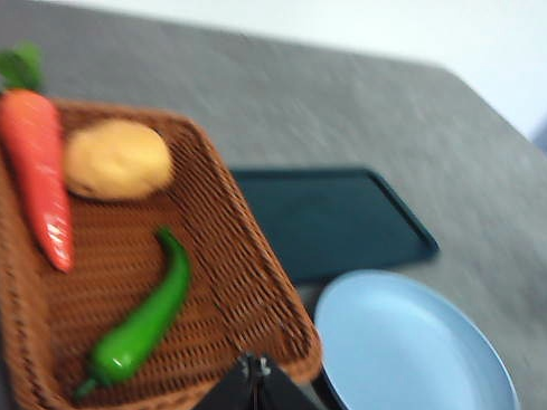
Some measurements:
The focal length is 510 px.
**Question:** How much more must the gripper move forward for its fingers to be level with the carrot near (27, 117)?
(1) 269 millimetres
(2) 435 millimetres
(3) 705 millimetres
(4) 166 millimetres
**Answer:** 1

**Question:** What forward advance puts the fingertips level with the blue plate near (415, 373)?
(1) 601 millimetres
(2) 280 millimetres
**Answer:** 2

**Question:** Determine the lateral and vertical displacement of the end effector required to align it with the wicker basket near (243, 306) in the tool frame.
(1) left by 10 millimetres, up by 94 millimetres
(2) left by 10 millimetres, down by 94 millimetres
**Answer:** 2

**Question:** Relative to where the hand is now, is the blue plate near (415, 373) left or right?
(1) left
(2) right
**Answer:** 2

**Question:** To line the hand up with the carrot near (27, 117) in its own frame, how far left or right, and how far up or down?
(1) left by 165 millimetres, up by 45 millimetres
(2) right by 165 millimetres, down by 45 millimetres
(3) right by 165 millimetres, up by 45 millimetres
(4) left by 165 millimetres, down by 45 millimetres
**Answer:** 1

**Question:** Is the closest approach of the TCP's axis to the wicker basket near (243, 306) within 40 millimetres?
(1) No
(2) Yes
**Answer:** 1

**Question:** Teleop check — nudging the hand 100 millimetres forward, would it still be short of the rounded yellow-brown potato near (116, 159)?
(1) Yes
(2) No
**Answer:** 1

